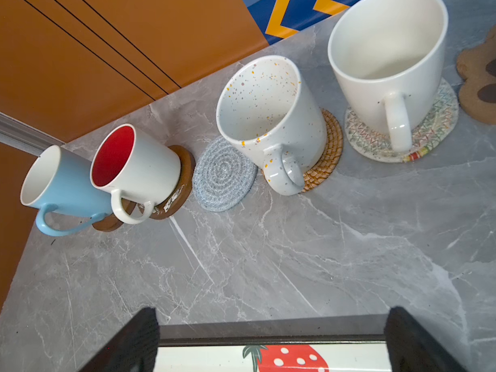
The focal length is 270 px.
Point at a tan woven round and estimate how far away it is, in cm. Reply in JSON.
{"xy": [329, 150], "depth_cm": 30.2}
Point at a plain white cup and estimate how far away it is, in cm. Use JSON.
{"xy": [388, 57], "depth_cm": 24.9}
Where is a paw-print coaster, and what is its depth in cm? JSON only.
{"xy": [485, 74], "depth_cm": 25.3}
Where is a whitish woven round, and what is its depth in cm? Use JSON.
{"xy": [438, 116], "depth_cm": 25.8}
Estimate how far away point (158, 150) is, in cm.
36.4
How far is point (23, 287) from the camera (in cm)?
50.1
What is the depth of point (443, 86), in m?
0.267
